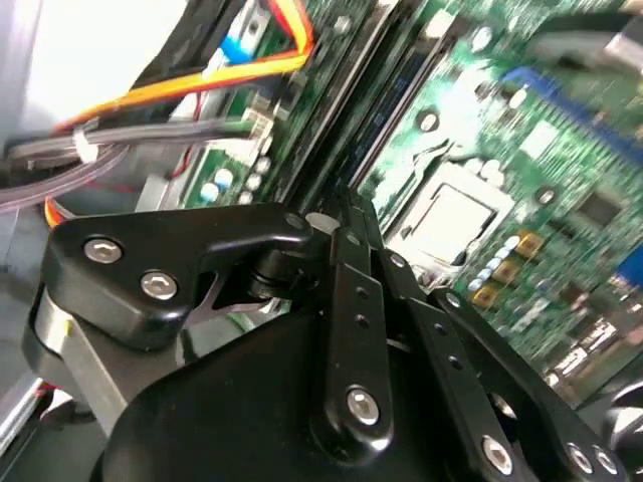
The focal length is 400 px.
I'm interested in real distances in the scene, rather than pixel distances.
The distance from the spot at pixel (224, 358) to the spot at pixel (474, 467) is 4.4 centimeters.
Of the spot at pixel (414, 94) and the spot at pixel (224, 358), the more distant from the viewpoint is the spot at pixel (414, 94).
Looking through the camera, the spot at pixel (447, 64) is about 17.0 centimeters away.
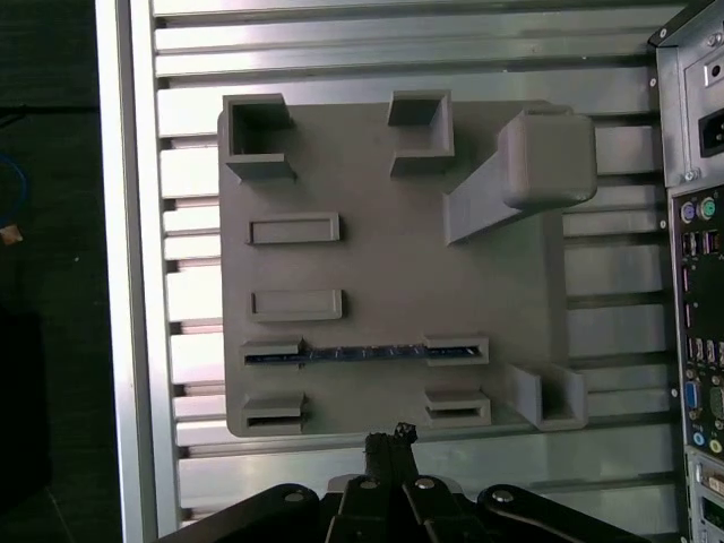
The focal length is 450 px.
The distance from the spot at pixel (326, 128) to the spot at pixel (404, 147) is 5.1 centimeters.
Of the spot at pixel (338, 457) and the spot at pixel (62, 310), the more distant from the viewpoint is the spot at pixel (62, 310).
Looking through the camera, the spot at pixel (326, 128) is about 28.3 centimeters away.
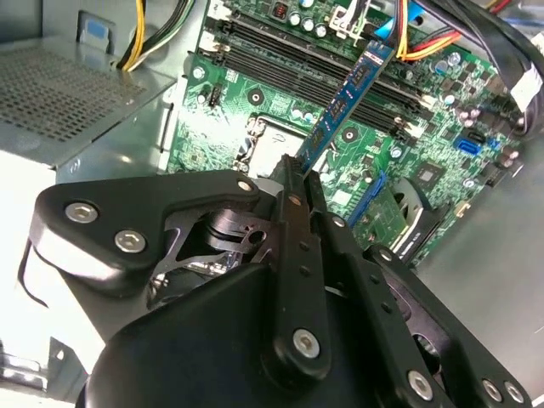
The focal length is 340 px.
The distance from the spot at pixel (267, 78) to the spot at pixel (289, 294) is 19.1 centimeters.
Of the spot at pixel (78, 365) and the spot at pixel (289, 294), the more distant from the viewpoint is the spot at pixel (78, 365).
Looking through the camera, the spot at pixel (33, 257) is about 7.4 centimeters away.
